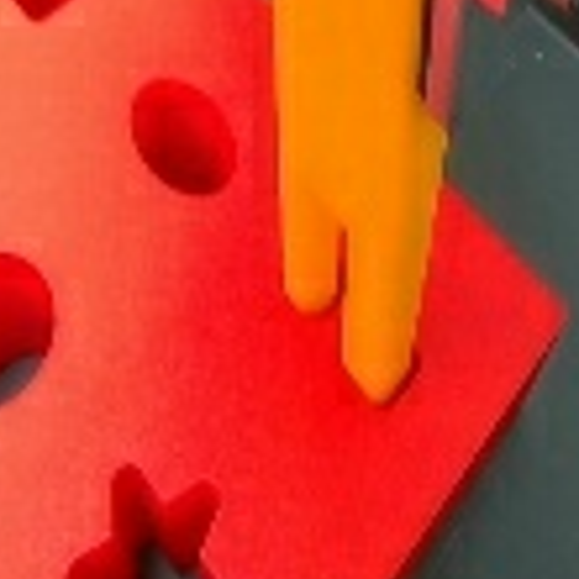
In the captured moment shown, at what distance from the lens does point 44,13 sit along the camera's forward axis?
30.2cm

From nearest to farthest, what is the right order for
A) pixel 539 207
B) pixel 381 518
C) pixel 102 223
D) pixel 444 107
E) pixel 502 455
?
1. pixel 444 107
2. pixel 381 518
3. pixel 102 223
4. pixel 502 455
5. pixel 539 207

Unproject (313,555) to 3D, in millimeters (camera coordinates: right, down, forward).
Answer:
(6, 48, 208)

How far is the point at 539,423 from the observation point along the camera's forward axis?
275mm

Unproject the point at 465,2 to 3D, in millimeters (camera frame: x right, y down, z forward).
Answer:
(26, -32, 118)

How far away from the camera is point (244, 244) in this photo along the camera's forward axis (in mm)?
237

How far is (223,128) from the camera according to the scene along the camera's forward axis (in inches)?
10.04

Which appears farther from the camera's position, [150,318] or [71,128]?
[71,128]

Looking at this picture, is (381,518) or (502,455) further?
(502,455)

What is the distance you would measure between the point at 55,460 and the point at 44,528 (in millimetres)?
13

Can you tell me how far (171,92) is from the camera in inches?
10.21

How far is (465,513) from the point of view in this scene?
26.4 centimetres

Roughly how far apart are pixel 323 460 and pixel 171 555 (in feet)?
0.168

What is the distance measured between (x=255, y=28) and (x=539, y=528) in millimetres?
150

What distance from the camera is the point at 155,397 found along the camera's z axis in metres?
0.220

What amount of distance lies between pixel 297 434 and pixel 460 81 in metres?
0.107

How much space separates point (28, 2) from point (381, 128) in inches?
7.54

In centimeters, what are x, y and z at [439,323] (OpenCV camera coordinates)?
(4.2, 0.7, 23.2)

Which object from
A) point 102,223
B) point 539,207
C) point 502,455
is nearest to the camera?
point 102,223

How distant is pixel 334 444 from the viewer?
218 millimetres

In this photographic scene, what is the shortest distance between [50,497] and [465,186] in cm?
17.3

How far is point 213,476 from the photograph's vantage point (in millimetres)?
213

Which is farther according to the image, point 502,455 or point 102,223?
point 502,455
